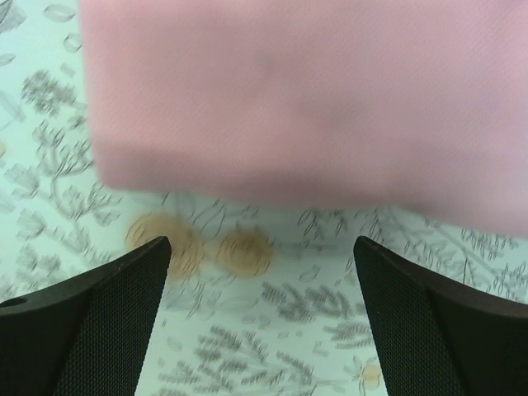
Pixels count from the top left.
Operator: Looking at the image, is the pink cloth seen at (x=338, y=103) situated on the gripper's left or right?
Robot: Right
Operator: if the hand moves 5 cm straight ahead, does it still fall short of the pink cloth
Yes or no?
Robot: No
